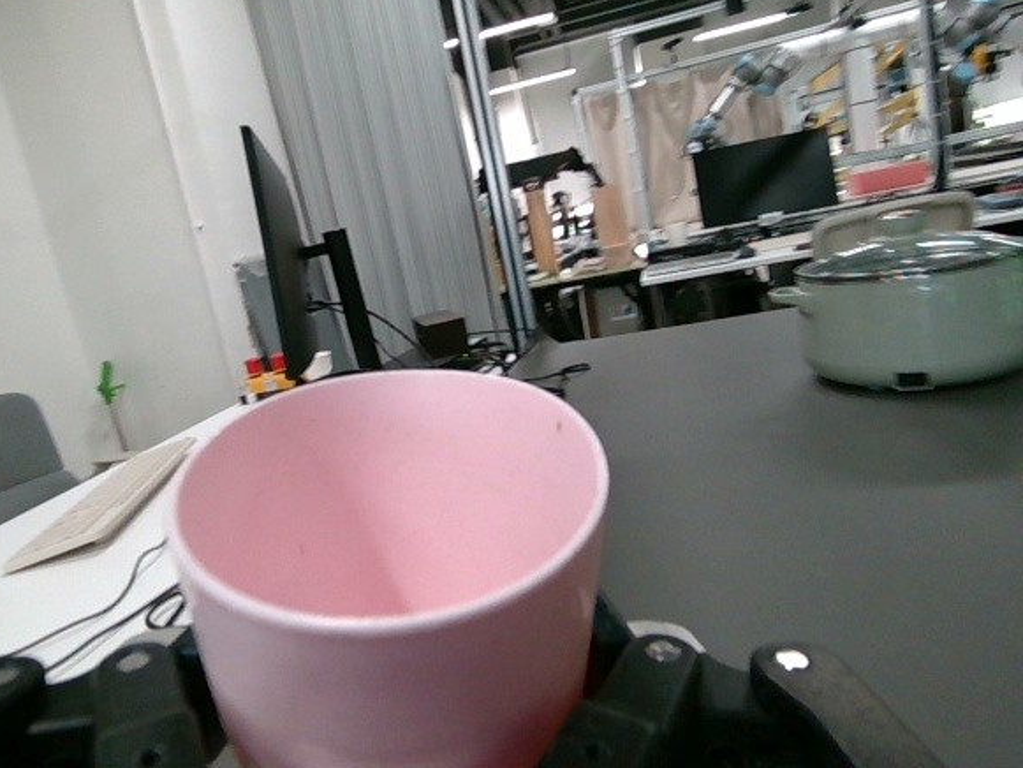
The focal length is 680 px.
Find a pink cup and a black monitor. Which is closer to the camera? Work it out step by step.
Pink cup: at (386, 531), depth ≈ 14.8 cm
Black monitor: at (782, 173), depth ≈ 274.5 cm
Comparison: 14.8 < 274.5
Answer: pink cup
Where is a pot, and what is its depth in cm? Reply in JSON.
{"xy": [914, 309], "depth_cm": 72.8}
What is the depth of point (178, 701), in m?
0.102
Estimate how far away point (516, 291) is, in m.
1.526
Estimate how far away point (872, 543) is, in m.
0.489
